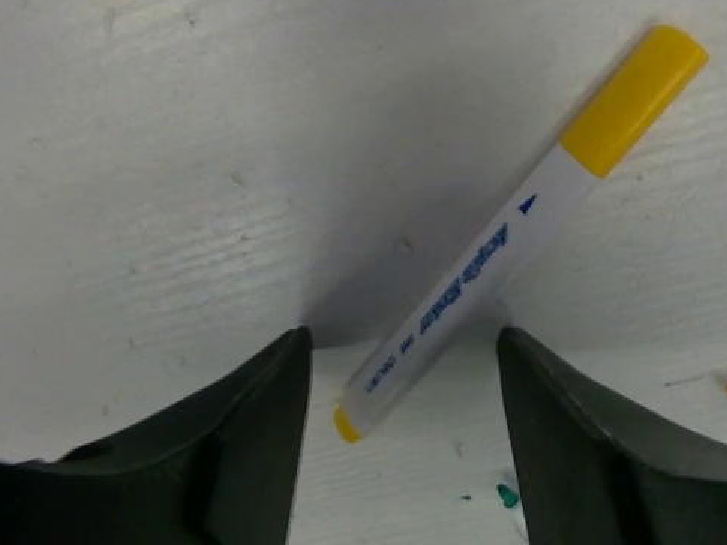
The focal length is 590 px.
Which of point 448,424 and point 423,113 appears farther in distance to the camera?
point 448,424

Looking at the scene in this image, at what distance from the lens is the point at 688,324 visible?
0.141 metres

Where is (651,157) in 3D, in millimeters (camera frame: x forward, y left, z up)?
(124, -63, 25)

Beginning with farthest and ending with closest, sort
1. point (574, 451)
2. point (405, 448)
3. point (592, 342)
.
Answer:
1. point (405, 448)
2. point (592, 342)
3. point (574, 451)

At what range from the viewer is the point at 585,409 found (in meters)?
0.093

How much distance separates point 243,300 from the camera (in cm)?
15.3

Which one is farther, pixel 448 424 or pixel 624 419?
pixel 448 424

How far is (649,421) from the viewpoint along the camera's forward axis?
88 millimetres

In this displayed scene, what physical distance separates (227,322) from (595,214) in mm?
96

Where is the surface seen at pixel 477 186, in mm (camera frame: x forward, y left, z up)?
(132, -26, 20)

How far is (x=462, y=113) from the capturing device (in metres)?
0.125

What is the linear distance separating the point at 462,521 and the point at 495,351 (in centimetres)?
6.4

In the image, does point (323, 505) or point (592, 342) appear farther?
point (323, 505)

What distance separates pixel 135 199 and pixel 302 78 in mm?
51

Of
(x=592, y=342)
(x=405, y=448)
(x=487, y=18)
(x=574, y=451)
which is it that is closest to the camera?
(x=574, y=451)

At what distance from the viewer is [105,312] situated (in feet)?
0.525

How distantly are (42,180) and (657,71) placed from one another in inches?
5.46

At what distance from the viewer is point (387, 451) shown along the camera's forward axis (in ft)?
0.563

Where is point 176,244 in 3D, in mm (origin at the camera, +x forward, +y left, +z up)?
(148, 46, 7)

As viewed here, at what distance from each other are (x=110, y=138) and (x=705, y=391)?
6.35 inches

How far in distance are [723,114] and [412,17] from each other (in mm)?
69

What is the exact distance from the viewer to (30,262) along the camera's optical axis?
0.511 ft

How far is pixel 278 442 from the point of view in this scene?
0.392 ft
